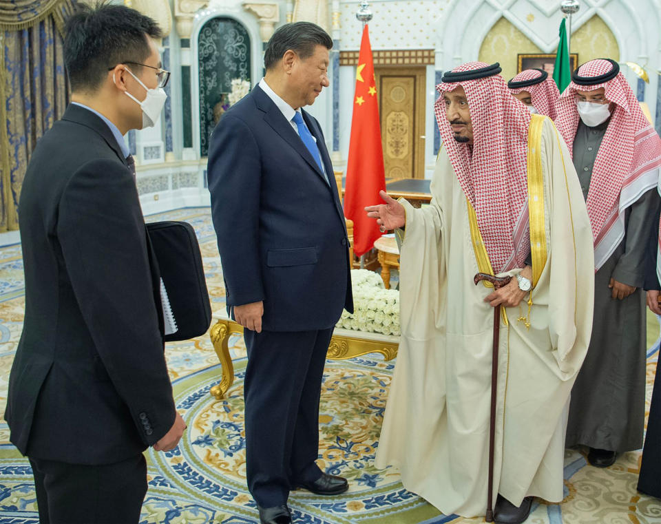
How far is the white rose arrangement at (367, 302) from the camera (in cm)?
322.9
